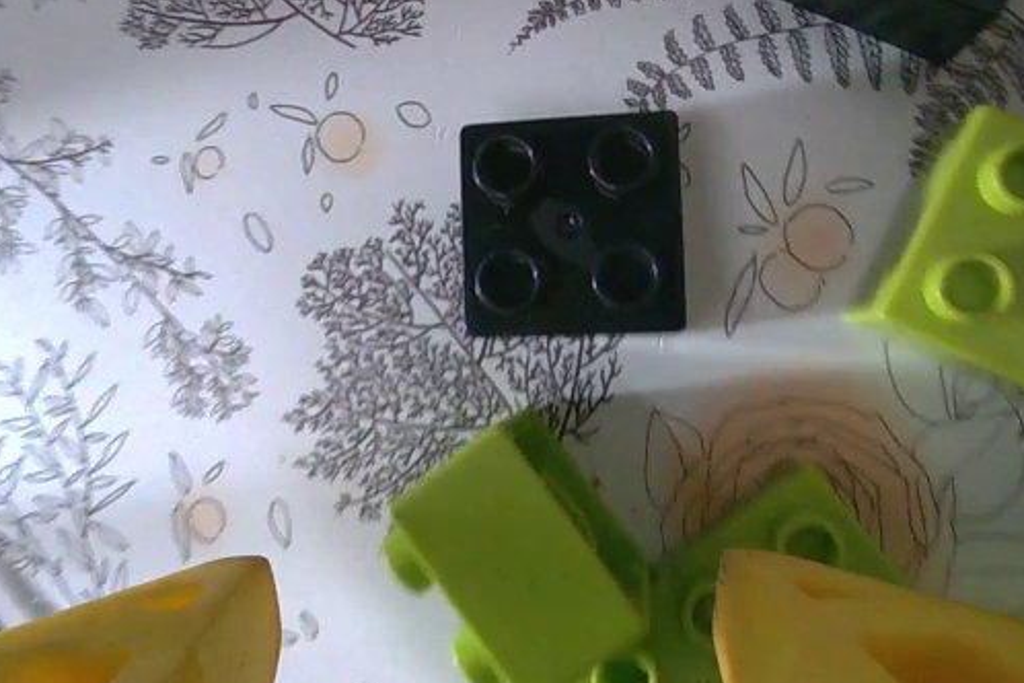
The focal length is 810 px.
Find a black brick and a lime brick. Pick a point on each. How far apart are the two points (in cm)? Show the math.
Black brick: at (570, 223), depth ≈ 11.3 cm
Lime brick: at (533, 566), depth ≈ 9.9 cm
Gap in the image plane ≈ 4.4 cm
Depth gap = 11.3 - 9.9 = 1.4 cm
Distance = √(gap in the image plane² + depth gap²) = √(4.4² + 1.4²) = 4.6 cm
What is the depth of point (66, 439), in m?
0.148
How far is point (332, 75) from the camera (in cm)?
14.3
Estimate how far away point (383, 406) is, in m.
0.137
